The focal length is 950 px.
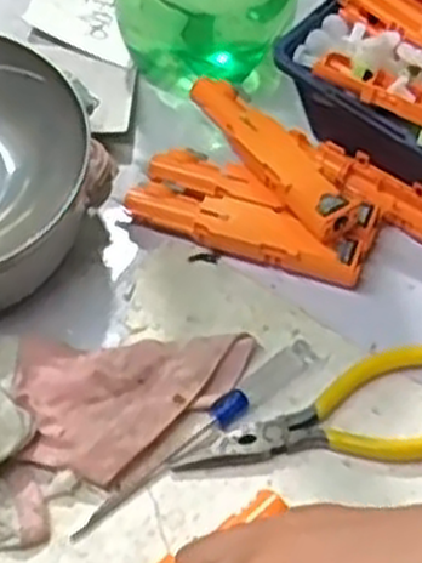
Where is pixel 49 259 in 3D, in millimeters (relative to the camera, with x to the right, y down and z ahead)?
(-78, -11, 460)

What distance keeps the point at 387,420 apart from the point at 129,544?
0.394 feet

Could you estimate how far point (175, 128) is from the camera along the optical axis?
1.754 ft

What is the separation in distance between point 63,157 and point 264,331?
0.126 m

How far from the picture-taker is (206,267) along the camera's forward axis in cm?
47.4

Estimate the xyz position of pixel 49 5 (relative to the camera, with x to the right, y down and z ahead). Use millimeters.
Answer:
(-101, -171, 573)

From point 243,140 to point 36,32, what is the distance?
0.175 meters

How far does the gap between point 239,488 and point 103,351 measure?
0.086 m

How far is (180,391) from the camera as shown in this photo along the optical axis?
0.428 meters

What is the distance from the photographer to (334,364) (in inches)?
17.34

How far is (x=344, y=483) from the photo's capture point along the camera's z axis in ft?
1.358

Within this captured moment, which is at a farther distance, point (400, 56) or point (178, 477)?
point (400, 56)

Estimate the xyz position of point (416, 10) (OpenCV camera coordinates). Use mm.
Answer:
(103, -134, 465)

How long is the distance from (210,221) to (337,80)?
0.092 metres

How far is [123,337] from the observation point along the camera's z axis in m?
0.452

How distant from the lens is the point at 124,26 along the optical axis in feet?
1.743

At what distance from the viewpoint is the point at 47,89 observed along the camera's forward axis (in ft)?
1.515

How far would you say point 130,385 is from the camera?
1.400 feet

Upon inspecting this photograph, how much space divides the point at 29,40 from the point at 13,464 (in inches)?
10.83
